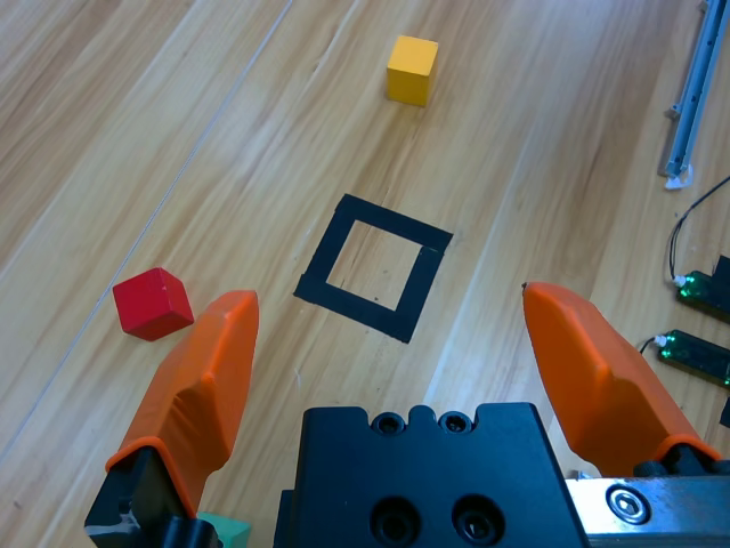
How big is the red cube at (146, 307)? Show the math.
Real size ≈ 5.2 cm
Edge pixels: (120, 319), (184, 291)
Size in the image = sqrt((184 - 120)^2 + (319 - 291)^2) = 70 px
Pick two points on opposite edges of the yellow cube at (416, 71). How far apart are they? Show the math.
Real size ≈ 4.2 cm
Edge pixels: (387, 65), (434, 75)
Size in the image = sqrt((434 - 387)^2 + (75 - 65)^2) = 48 px
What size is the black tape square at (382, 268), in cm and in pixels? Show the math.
Real size ≈ 10.2 cm
Edge pixels: (319, 242), (429, 288)
Size in the image = sqrt((429 - 319)^2 + (288 - 242)^2) = 119 px
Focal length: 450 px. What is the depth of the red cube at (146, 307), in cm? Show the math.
Depth = focal length * real size / size in the image = 450 * 5.2 / 70 = 33.4 cm
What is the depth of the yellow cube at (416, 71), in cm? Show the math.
Depth = focal length * real size / size in the image = 450 * 4.2 / 48 = 39.4 cm
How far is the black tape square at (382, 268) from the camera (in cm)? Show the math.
Depth = focal length * real size / size in the image = 450 * 10.2 / 119 = 38.6 cm
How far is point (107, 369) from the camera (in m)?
0.366
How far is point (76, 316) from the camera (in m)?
0.382
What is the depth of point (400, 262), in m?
0.377
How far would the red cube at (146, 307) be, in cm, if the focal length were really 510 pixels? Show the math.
Depth = focal length * real size / size in the image = 510 * 5.2 / 70 = 37.9 cm
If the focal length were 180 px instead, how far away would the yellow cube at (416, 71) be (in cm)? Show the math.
Depth = focal length * real size / size in the image = 180 * 4.2 / 48 = 15.8 cm
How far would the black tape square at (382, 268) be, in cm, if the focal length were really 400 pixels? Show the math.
Depth = focal length * real size / size in the image = 400 * 10.2 / 119 = 34.3 cm
